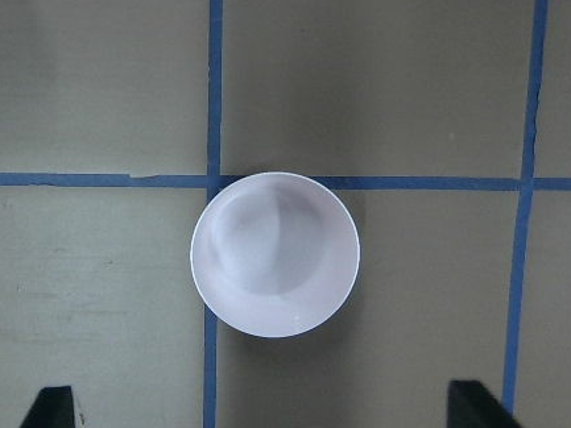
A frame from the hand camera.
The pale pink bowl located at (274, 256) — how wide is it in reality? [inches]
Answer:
about 4.7 in
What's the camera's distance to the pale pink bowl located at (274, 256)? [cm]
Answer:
about 47.0 cm
